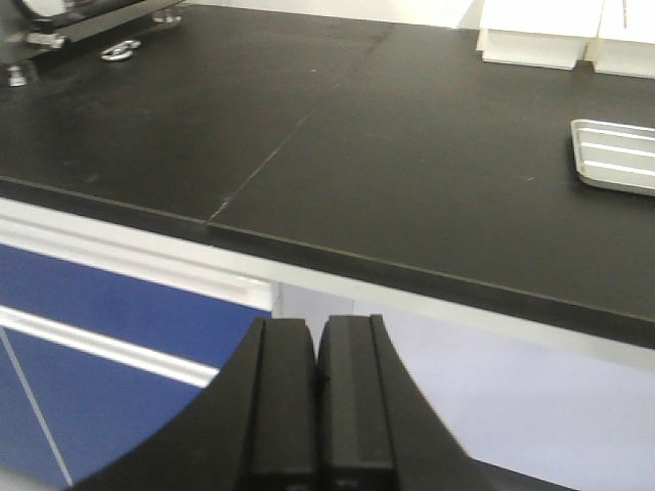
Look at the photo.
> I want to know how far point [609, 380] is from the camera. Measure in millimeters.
It's roughly 793 mm from the lens.
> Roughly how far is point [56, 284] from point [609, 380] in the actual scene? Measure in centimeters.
About 79.9 cm apart.
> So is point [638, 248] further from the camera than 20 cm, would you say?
yes
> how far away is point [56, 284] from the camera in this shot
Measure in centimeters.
It's 57.8 cm away.
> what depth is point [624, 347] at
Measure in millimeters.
Maybe 343 mm.
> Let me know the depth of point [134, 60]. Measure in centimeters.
About 76.6 cm.
